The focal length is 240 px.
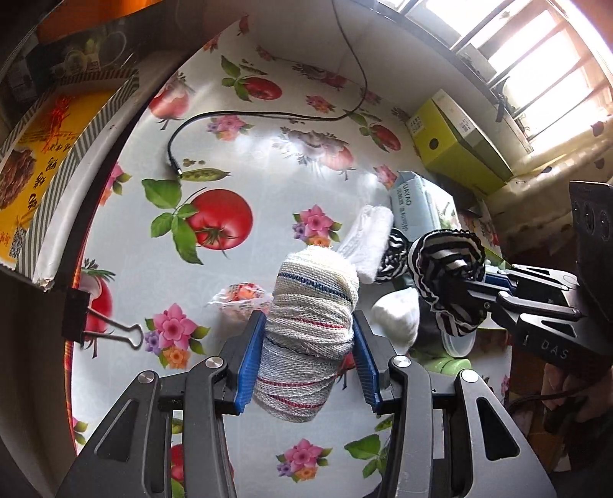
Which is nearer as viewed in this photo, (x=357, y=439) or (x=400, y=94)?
(x=357, y=439)

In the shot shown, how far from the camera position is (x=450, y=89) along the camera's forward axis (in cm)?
36.4

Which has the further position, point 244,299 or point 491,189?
point 491,189

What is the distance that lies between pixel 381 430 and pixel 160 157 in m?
0.41

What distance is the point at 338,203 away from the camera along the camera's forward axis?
286 millimetres

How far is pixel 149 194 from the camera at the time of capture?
0.652 feet

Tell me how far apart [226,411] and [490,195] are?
75.1 cm

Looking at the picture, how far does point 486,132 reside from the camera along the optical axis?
17.38 inches

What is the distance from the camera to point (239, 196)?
0.782 ft

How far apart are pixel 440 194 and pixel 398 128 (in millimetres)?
244

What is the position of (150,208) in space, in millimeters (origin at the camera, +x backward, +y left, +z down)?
(-196, 155, -48)

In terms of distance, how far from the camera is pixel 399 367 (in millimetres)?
74

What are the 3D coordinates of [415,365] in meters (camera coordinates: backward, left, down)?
(-0.074, -0.041, 0.040)

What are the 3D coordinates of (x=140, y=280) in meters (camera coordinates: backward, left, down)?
(-0.175, 0.149, 0.021)

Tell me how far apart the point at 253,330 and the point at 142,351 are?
0.14 meters

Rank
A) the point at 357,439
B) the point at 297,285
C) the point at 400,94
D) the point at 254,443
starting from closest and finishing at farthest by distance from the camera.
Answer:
the point at 297,285, the point at 254,443, the point at 357,439, the point at 400,94

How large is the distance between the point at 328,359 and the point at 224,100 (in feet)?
1.14

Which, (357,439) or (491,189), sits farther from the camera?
(491,189)

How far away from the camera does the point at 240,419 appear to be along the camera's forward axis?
17.0 cm

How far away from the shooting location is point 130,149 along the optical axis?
185mm

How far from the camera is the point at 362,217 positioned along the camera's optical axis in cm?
27.0

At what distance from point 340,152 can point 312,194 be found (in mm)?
104

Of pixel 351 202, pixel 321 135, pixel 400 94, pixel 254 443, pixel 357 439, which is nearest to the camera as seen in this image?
pixel 254 443
